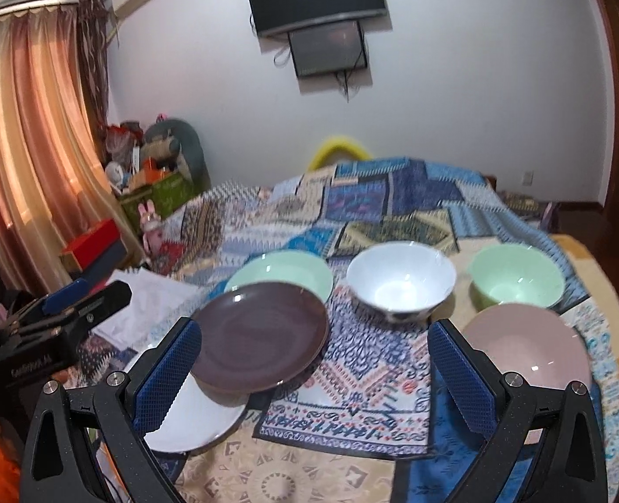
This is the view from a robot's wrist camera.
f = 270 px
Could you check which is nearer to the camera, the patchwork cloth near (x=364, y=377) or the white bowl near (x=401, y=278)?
The patchwork cloth

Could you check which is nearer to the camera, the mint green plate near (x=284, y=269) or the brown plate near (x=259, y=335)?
The brown plate

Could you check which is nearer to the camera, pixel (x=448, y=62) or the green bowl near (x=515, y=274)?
The green bowl near (x=515, y=274)

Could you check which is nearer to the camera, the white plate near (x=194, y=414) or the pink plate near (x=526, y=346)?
The pink plate

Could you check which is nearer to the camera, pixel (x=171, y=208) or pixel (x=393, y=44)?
Pixel (x=393, y=44)

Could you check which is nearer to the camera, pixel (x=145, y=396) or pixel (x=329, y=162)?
Pixel (x=145, y=396)

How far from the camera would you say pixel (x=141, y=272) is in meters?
0.781 m

